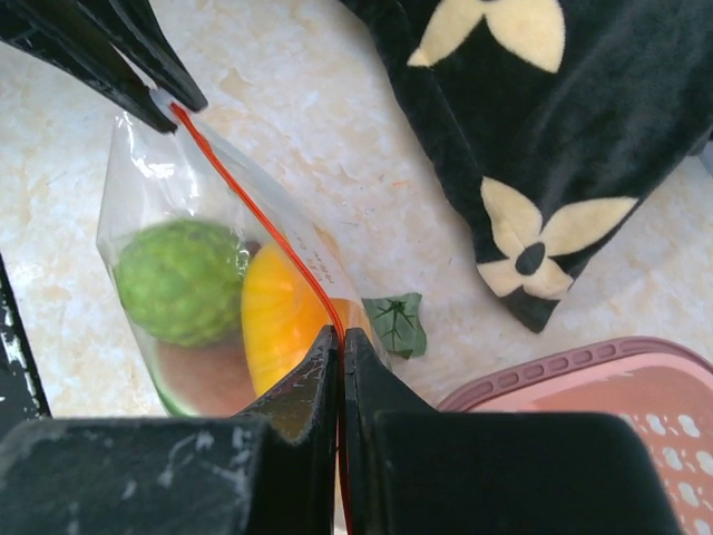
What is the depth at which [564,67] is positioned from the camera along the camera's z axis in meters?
0.31

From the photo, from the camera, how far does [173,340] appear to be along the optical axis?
0.24 metres

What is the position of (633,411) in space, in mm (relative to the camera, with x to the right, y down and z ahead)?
(188, 95, 293)

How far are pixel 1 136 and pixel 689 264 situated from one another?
27.12 inches

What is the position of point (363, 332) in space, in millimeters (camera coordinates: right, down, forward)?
(2, 18, 129)

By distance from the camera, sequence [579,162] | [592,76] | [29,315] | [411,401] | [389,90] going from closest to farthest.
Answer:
[411,401] → [592,76] → [579,162] → [29,315] → [389,90]

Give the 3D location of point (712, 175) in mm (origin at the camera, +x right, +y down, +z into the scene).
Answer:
(408, -110, 495)

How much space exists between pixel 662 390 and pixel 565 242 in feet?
0.46

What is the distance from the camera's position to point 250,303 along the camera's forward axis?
21.9 cm

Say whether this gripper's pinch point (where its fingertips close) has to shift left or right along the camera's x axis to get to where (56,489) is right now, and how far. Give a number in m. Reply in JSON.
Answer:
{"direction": "left", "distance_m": 0.017}

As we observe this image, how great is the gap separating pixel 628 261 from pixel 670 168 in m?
0.14

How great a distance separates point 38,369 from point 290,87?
0.34 m

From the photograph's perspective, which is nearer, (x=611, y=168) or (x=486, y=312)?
(x=611, y=168)

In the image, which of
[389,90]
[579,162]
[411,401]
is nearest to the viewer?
[411,401]

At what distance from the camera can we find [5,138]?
0.39 metres

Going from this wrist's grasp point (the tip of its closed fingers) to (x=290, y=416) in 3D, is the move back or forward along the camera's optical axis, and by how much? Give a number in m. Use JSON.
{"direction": "back", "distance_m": 0.076}

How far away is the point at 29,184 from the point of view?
384 millimetres

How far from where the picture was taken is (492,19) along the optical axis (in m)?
0.33

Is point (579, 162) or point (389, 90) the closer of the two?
point (579, 162)

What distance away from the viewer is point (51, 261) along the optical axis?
14.53 inches

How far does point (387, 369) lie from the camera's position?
0.325 feet

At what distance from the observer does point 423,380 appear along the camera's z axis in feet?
1.27

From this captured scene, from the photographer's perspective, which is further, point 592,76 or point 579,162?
point 579,162

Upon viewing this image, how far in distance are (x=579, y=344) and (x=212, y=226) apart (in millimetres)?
355

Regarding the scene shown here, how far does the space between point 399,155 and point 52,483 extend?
0.44m

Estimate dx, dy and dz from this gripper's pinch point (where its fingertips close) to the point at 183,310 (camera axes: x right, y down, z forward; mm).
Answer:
(-90, 1, 86)

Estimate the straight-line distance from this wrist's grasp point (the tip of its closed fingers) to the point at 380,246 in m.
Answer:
0.27
